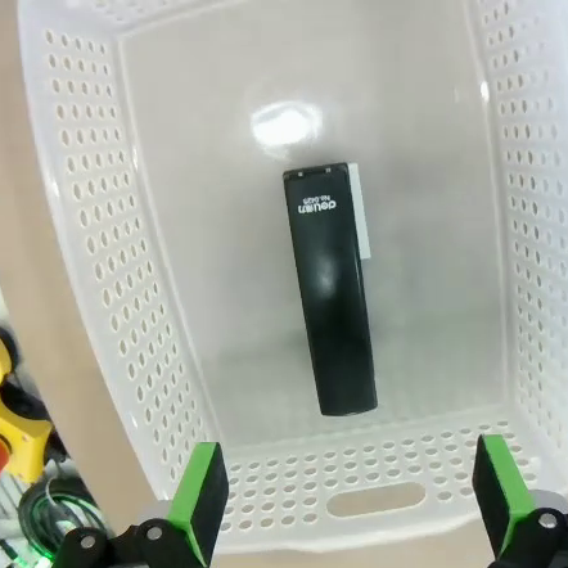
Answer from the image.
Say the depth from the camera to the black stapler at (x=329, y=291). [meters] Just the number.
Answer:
0.208
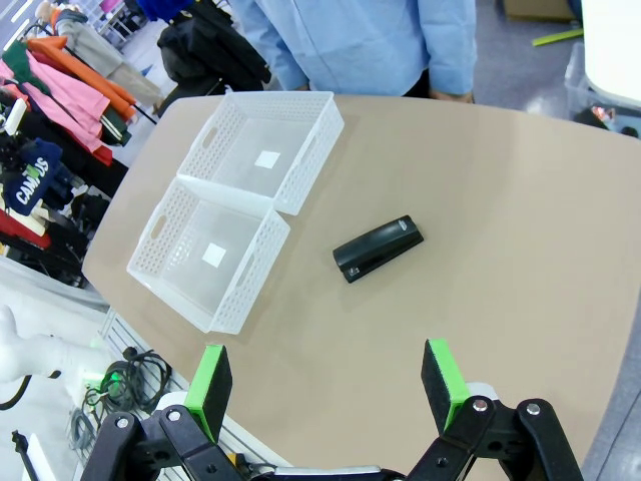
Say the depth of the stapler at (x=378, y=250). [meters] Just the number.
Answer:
0.458
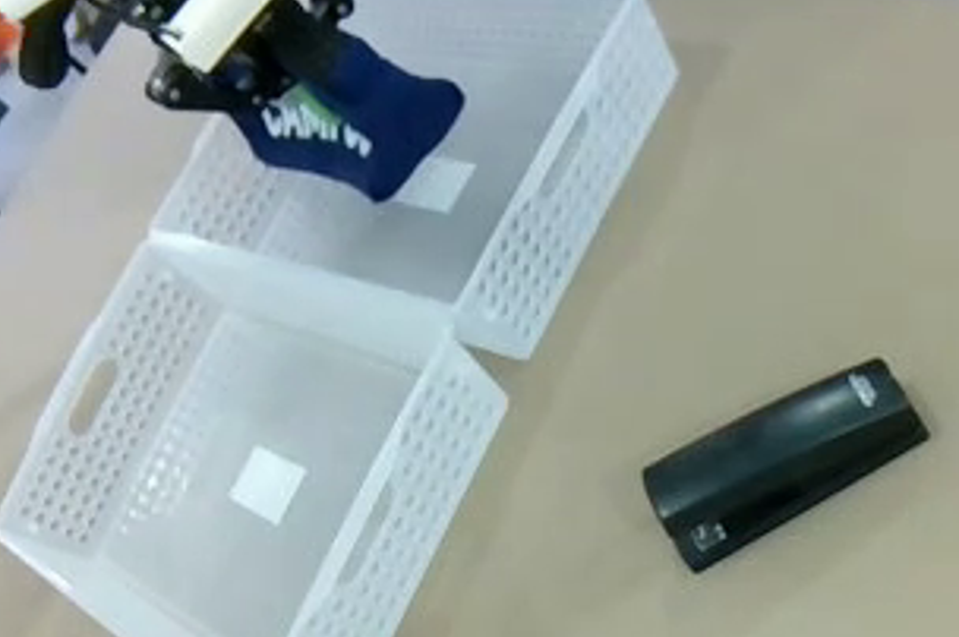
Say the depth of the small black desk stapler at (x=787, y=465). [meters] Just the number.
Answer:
0.457
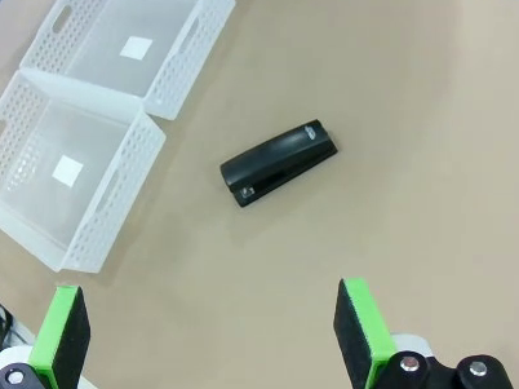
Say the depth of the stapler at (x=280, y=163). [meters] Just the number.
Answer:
0.457
